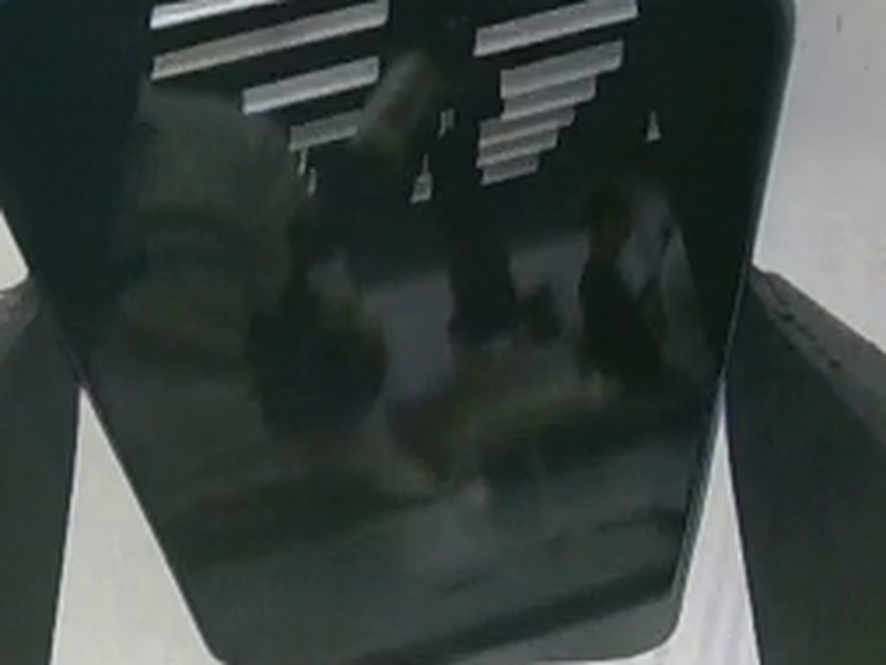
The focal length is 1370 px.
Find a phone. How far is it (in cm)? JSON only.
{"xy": [327, 162], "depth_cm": 12.1}
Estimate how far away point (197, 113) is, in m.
0.117
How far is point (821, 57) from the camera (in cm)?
18.8
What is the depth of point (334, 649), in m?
0.177
